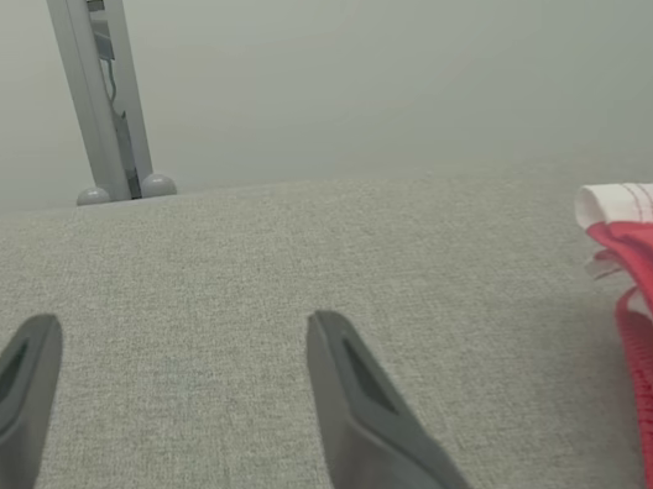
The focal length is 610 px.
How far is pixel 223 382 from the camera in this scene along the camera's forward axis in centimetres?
21.7

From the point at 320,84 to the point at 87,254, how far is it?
395 mm

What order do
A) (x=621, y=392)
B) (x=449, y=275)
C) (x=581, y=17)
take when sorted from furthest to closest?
(x=581, y=17) > (x=449, y=275) > (x=621, y=392)

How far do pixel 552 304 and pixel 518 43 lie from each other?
0.457 metres

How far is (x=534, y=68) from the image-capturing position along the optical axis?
0.671 metres

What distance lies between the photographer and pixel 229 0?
58.1cm

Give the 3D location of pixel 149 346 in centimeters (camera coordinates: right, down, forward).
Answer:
(-7.0, 4.0, 23.3)

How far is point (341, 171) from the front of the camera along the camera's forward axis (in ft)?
2.272

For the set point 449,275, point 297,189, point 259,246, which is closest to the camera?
point 449,275

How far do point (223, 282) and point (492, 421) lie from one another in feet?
0.408

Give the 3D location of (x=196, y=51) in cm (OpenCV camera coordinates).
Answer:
(-12.8, -19.2, 59.9)

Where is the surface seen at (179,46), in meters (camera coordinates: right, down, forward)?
(-0.143, -0.196, 0.593)

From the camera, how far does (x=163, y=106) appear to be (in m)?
0.620

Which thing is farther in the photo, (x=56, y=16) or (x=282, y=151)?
(x=282, y=151)

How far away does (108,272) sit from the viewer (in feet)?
0.928

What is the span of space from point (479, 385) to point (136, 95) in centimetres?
50.0

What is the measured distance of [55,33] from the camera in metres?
0.556

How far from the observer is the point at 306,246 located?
30.4 centimetres

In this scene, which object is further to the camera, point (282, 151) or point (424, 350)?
point (282, 151)

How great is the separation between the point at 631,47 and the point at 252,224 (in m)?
0.509

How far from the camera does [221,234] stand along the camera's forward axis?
1.051 ft

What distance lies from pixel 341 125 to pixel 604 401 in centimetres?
48.6

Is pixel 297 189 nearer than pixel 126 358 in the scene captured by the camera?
No
